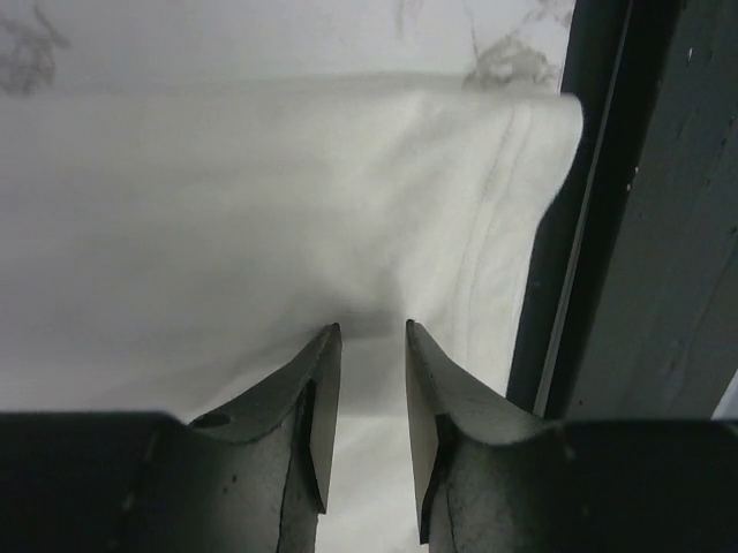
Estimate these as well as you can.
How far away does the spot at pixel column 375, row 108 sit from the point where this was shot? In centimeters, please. Roughly 12.2 centimeters.
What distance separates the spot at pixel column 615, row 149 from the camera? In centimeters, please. Somewhere near 15.5 centimeters.
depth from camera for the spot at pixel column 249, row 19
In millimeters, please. It's roughly 102 millimeters from the lens.
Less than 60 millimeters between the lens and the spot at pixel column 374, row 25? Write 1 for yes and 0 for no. 0
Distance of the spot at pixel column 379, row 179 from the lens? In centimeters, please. 13.3 centimeters, roughly.
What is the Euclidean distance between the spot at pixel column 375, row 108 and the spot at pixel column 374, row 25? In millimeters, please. 20 millimeters or so.
